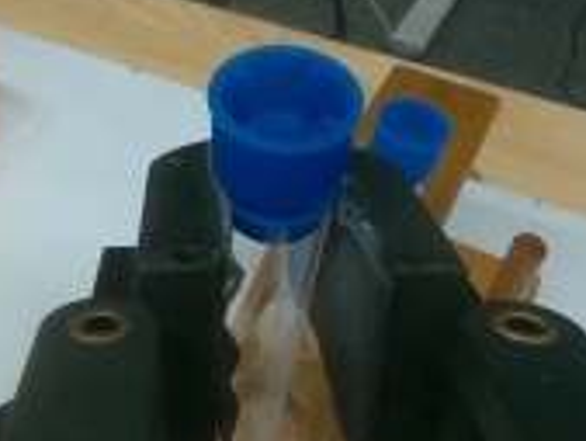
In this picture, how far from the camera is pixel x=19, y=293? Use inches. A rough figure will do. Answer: 11 in
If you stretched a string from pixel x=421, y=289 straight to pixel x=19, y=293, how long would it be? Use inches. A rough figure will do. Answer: 9 in
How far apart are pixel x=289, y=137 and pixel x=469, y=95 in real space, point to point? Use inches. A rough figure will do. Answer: 7 in
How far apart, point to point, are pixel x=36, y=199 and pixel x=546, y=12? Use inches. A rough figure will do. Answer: 59 in
